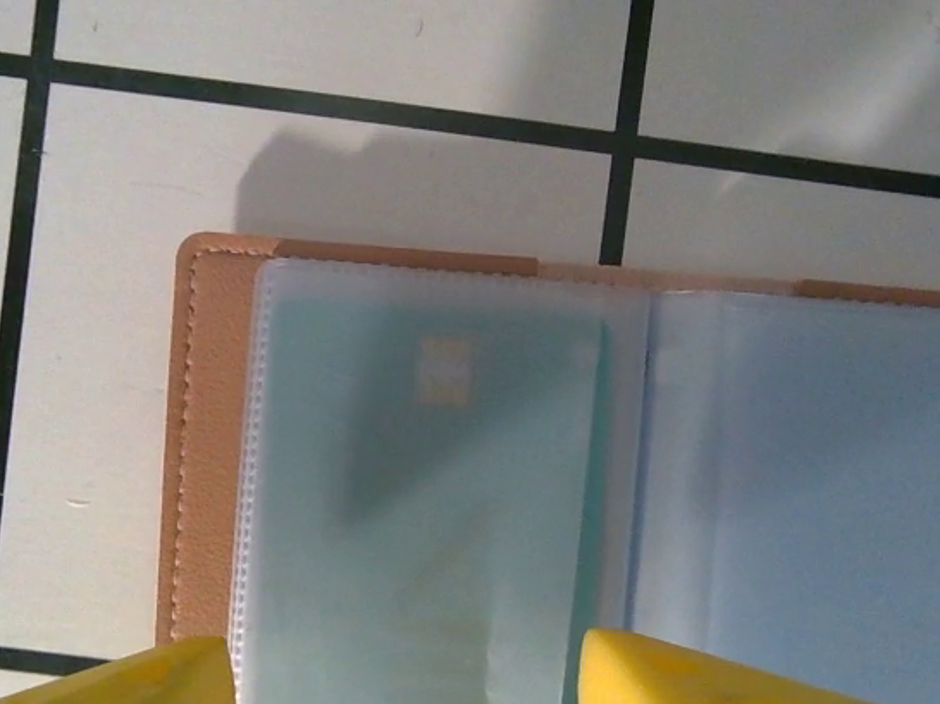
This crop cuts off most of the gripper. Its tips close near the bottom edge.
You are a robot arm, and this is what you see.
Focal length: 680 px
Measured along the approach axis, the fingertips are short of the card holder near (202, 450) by 0.03 meters.
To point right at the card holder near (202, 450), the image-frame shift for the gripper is up.
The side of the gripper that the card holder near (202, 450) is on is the left.
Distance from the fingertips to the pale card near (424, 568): 0.02 meters.
